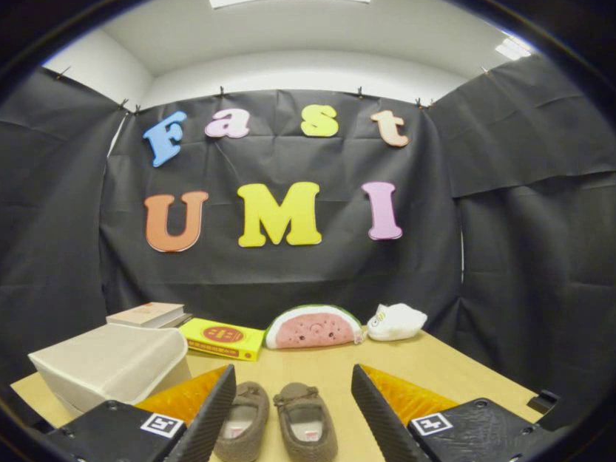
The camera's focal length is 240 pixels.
Q: Measure the watermelon-slice plush near (309,326) for me, longest side.
A: 28.3 cm
